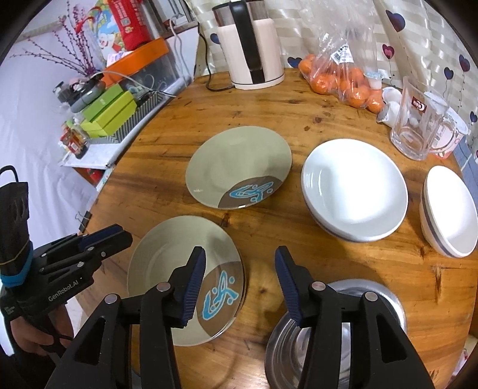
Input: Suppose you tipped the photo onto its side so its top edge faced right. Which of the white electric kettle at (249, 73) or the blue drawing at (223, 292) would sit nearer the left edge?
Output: the blue drawing
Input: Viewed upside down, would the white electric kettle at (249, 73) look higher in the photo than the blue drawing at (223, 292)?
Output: no
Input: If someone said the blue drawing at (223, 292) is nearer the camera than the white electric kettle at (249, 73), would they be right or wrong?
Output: right
